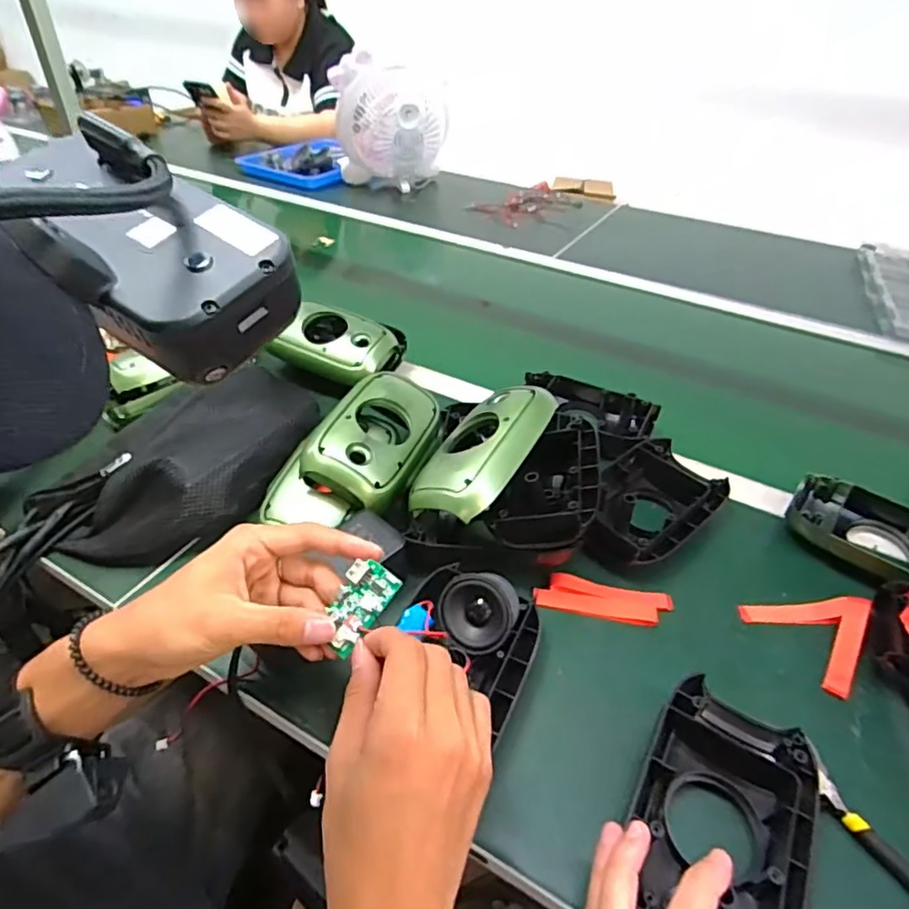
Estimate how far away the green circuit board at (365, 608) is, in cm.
35.9
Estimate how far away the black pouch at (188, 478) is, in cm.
56.3
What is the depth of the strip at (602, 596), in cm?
49.8
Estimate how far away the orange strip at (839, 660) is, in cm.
48.2
